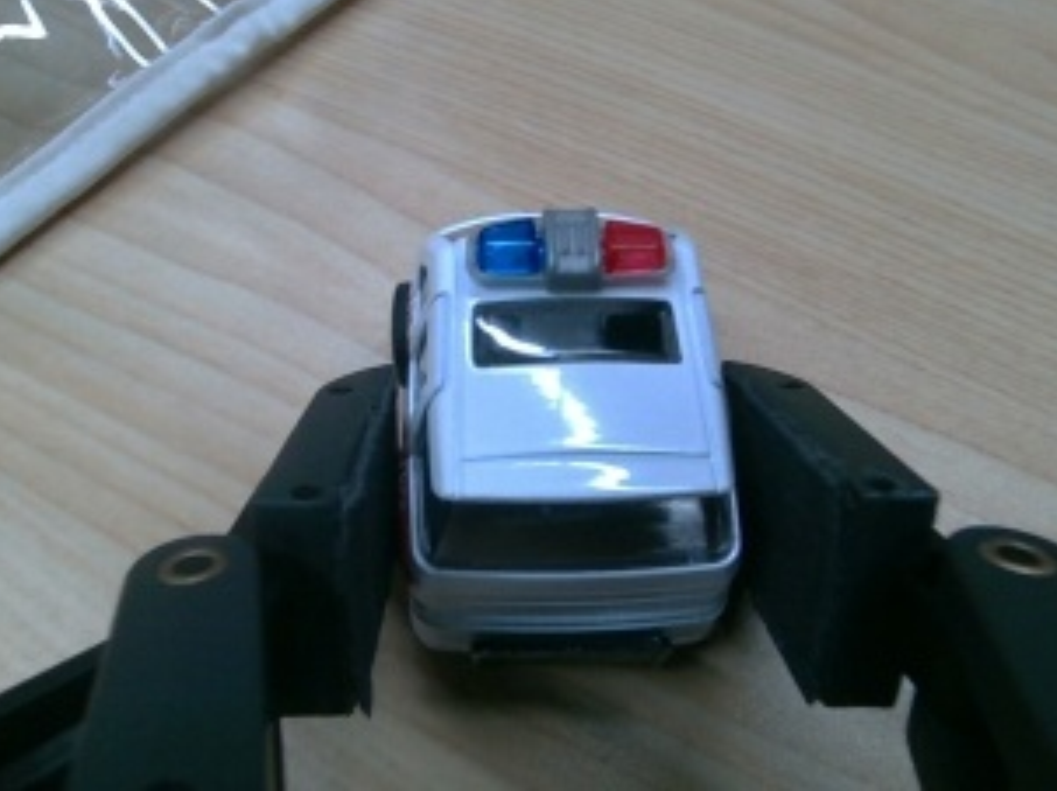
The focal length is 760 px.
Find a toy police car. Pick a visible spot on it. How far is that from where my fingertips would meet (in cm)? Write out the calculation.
Where the fingertips would meet: pixel (555, 429), depth ≈ 11.2 cm
Toy police car: pixel (572, 509), depth ≈ 7.5 cm
Forward = object depth − fingertip depth = 7.5 − 11.2 = -3.7 cm
Right of the fingertips ≈ -0.1 cm
Down from the fingertips ≈ 0.5 cm
Distance = √(forward² + right² + down²) = √((-3.7)² + (-0.1)² + 0.5²) = 3.7 cm
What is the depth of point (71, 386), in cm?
12.0
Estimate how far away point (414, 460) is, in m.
0.081
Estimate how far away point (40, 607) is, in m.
0.103
